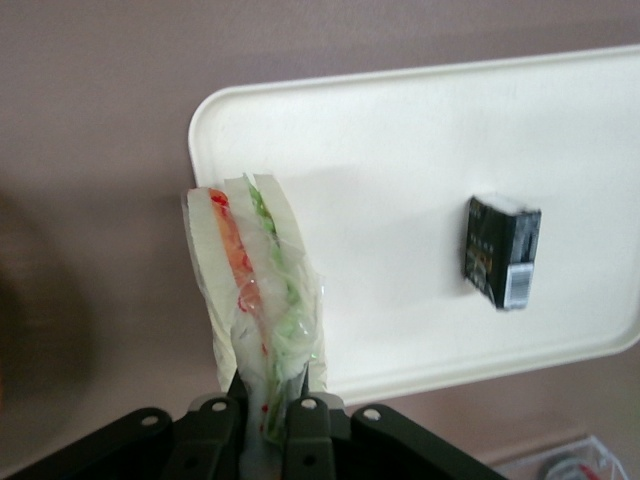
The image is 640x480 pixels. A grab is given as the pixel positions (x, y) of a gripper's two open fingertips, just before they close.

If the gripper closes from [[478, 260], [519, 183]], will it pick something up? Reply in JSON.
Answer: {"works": false, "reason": "finger_hits_object"}

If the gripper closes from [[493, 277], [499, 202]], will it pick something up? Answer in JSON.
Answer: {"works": false, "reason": "finger_hits_object"}

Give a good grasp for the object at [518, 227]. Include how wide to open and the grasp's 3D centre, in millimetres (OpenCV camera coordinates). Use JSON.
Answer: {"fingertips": [[480, 302], [494, 190]], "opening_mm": 90, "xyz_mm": [124, 3, 292]}

